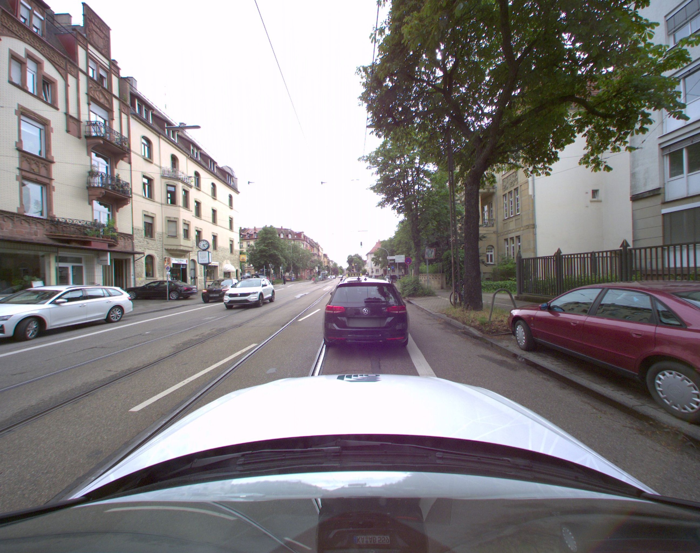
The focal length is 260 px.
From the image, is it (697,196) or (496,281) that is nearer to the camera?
(697,196)

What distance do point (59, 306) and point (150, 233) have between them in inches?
732

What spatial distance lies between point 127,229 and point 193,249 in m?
8.88

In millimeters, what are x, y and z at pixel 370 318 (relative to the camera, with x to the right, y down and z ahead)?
(292, 807, 4890)

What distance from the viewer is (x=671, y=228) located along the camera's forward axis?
11605mm

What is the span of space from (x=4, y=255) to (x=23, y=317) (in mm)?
14638

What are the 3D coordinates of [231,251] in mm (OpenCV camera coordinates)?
(-18930, -3499, 40209)

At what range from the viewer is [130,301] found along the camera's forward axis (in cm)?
1105

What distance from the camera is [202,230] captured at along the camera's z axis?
3202cm

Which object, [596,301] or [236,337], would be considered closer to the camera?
[596,301]

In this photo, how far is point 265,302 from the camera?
14.7 m

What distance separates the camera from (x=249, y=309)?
41.2ft

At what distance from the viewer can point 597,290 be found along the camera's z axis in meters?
3.89

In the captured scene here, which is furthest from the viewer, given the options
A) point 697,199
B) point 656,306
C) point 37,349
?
point 697,199

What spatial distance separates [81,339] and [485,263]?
83.8 feet

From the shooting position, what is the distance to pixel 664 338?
292 centimetres

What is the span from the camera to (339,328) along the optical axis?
4754 millimetres

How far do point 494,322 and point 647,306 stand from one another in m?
4.31

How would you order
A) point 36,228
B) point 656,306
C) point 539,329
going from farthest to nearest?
point 36,228, point 539,329, point 656,306

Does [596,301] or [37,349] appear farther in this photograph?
[37,349]

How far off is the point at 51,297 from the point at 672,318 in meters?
14.0

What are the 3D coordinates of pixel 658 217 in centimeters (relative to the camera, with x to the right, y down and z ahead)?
(1396, -259, 1203)

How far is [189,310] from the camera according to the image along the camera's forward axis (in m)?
13.3
